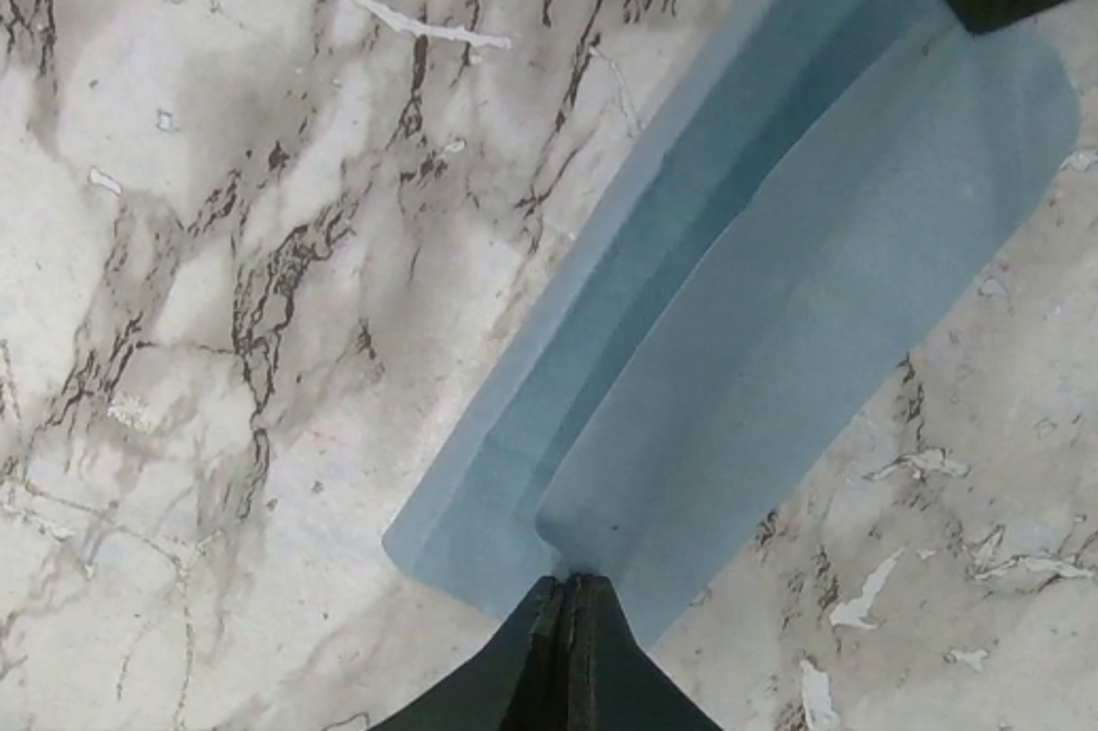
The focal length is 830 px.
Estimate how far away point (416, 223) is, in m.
0.15
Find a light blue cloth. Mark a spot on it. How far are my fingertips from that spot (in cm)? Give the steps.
Where the fingertips would meet: pixel (569, 595), depth ≈ 14.9 cm
Light blue cloth: pixel (848, 151), depth ≈ 14.2 cm
Ahead = object depth - fingertip depth = 14.2 - 14.9 = -0.7 cm
Right of the fingertips ≈ 4.8 cm
Down from the fingertips ≈ -7.7 cm
Distance = √(ahead² + right² + down²) = √((-0.7)² + 4.8² + (-7.7)²) = 9.1 cm
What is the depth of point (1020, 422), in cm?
15.6
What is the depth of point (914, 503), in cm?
16.2
